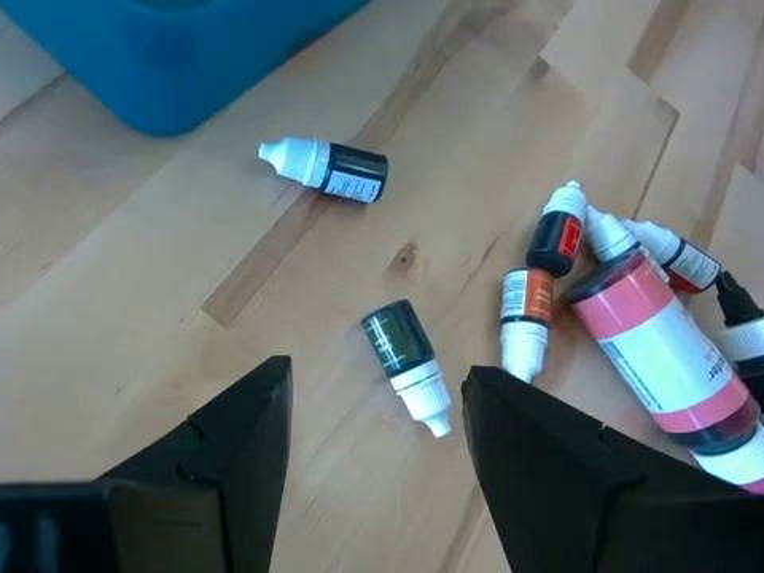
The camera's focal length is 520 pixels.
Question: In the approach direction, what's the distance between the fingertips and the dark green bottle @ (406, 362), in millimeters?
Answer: 62 mm

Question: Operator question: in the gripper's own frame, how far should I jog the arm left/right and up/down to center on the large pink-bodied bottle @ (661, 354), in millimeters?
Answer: 114 mm right, then 33 mm down

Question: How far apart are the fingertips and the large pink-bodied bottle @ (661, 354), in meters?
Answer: 0.142 m

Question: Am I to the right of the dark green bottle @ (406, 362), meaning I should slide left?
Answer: no

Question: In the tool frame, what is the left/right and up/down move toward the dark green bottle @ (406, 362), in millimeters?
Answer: 14 mm right, then 28 mm down

